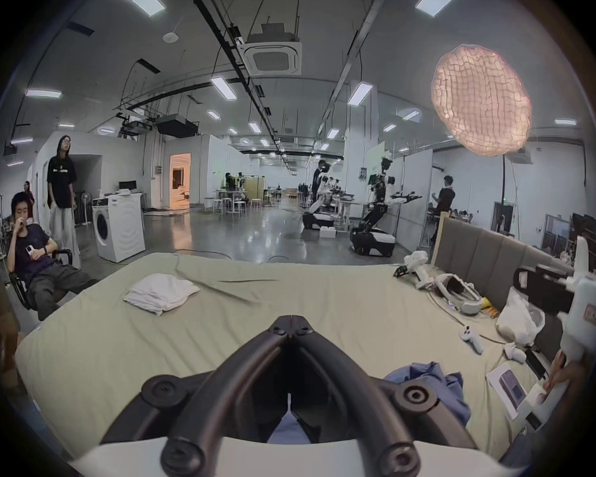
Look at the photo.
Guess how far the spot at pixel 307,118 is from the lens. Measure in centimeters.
636.9 cm
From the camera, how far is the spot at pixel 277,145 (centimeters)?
647.8 cm
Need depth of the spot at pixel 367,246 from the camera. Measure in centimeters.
252.1 cm
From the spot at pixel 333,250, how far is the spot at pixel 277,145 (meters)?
5.452 m
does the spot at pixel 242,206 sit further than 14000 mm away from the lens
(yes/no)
No
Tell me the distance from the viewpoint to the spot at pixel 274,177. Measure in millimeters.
6567 mm
